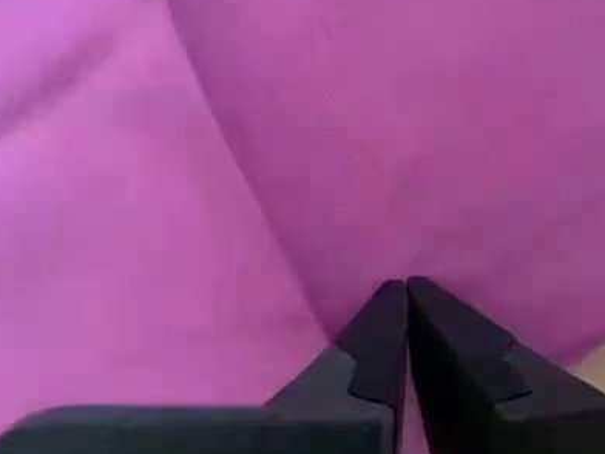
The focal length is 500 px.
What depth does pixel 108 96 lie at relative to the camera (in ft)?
0.423

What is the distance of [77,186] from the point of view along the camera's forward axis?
0.132 metres

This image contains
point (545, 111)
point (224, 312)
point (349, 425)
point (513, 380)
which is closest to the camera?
point (349, 425)

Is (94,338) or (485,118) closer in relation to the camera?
(485,118)

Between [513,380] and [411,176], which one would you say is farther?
[411,176]

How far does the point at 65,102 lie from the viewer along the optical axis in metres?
0.132

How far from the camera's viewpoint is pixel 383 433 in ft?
0.113

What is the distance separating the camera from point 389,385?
0.060 m

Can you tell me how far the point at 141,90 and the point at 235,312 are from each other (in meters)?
0.059

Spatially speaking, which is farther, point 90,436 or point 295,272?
point 295,272

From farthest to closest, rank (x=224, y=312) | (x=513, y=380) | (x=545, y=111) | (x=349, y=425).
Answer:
1. (x=224, y=312)
2. (x=545, y=111)
3. (x=513, y=380)
4. (x=349, y=425)

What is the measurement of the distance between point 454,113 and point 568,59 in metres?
0.027

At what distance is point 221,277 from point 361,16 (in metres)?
0.070

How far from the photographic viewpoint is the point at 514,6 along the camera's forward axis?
4.06 inches

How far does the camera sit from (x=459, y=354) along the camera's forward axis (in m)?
0.068

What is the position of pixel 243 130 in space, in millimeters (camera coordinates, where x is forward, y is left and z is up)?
(123, 14, 23)

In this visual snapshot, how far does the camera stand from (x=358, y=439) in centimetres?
3.5

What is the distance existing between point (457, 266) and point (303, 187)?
0.133 feet

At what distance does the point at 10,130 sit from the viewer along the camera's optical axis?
13.6cm

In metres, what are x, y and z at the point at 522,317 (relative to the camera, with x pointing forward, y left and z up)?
(0.108, -0.050, -0.020)

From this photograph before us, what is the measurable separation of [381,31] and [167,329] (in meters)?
0.087

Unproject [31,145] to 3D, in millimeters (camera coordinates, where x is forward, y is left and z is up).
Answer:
(135, 68, 21)

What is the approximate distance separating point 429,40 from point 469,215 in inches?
1.58
